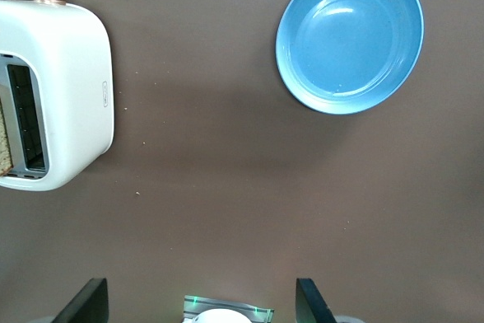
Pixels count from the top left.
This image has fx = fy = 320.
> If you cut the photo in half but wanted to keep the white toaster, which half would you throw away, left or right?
right
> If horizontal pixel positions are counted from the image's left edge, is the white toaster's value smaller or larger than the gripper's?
smaller
